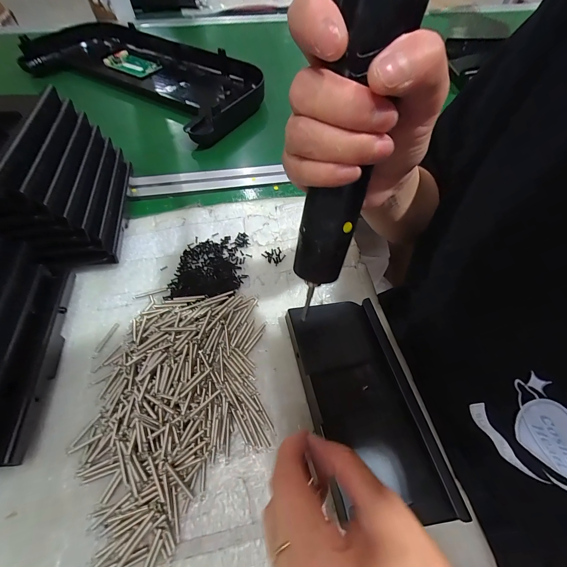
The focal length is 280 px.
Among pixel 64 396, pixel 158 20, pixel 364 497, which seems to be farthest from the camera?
pixel 158 20

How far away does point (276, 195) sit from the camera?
39.3 centimetres

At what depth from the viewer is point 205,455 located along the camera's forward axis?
0.711 ft

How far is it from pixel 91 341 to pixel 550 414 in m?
0.348

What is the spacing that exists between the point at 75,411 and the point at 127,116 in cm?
49.8

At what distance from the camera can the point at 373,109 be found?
0.409 ft

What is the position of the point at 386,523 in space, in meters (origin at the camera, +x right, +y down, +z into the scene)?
(0.047, 0.111, 0.130)

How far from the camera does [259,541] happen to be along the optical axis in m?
0.197

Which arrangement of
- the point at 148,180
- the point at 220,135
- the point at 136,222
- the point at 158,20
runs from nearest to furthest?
the point at 136,222 < the point at 148,180 < the point at 220,135 < the point at 158,20

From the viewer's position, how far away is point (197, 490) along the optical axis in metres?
0.208

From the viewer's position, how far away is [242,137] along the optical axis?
47.0 cm

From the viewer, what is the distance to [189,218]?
0.352 m

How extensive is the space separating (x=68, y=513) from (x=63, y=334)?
14.7cm

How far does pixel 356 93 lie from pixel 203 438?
0.245 metres

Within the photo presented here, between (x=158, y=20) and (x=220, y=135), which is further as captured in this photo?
(x=158, y=20)

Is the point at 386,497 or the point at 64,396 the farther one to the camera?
the point at 64,396

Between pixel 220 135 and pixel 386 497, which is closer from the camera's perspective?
pixel 386 497

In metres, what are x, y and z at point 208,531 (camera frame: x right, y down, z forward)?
(-0.053, 0.174, 0.198)

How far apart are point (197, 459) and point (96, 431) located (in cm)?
8.5

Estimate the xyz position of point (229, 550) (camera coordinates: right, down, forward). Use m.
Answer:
(-0.037, 0.183, 0.194)

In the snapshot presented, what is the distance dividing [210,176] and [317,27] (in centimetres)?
32.8

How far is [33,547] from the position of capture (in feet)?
0.632

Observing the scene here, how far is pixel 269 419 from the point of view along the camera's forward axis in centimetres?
23.4
